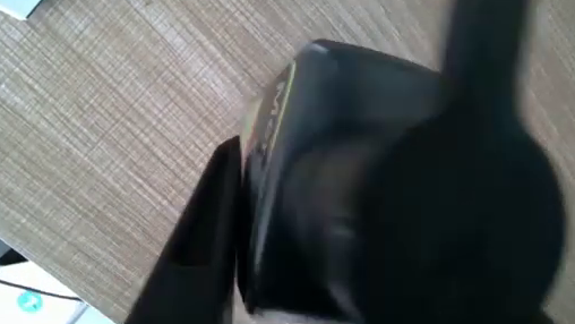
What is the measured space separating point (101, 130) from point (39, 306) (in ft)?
2.562

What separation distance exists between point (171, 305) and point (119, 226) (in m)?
0.114

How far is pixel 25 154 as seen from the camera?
158mm

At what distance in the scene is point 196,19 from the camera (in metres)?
0.158

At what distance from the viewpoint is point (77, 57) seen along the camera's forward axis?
0.505ft

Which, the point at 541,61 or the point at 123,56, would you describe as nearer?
the point at 123,56

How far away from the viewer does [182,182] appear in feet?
0.564

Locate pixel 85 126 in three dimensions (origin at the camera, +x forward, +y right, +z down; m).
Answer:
(0.160, -0.089, -0.016)

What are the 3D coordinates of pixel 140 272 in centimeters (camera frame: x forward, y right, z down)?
(17.7, -7.2, 5.4)

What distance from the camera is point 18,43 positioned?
149 mm

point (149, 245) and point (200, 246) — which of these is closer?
point (200, 246)

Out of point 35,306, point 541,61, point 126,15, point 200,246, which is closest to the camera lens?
point 200,246

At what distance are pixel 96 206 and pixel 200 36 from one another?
9.1 cm

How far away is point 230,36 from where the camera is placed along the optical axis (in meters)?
0.162

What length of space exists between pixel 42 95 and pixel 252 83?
0.297 ft

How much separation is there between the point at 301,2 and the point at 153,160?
3.80 inches

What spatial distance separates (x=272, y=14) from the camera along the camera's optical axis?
0.534ft

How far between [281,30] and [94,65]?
8.2 cm

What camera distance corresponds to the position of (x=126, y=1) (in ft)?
0.502

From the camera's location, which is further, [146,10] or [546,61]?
[546,61]

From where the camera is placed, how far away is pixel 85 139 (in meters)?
0.161

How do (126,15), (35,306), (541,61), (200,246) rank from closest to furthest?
1. (200,246)
2. (126,15)
3. (541,61)
4. (35,306)

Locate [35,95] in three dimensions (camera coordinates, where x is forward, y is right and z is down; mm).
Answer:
(154, -108, -28)
